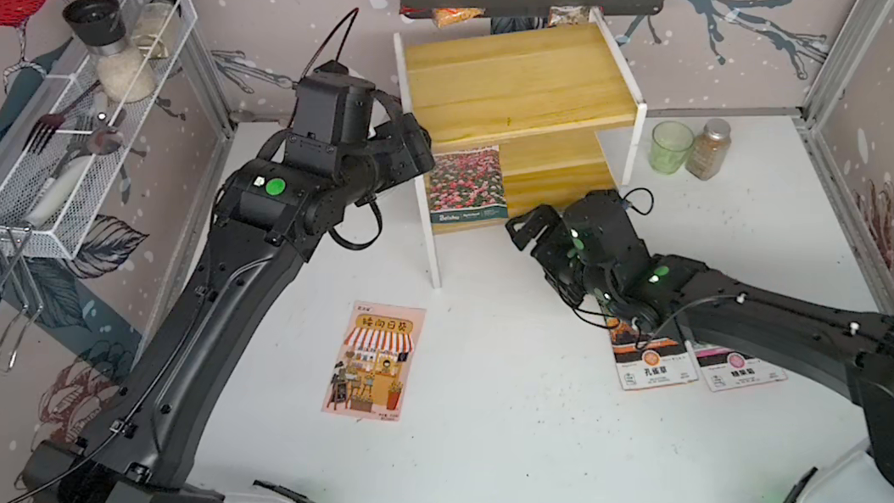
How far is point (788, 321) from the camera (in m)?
0.527
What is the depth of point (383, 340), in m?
0.932
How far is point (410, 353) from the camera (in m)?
0.913
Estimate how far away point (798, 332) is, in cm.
51.8
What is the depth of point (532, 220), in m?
0.775
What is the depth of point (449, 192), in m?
0.913
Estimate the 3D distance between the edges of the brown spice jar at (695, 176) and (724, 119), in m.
0.114
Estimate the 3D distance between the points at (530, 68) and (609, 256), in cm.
29.3
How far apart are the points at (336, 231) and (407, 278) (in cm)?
41.0
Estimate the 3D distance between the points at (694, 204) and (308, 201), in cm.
79.9
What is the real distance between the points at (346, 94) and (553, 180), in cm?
46.4
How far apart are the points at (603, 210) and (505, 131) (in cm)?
16.4
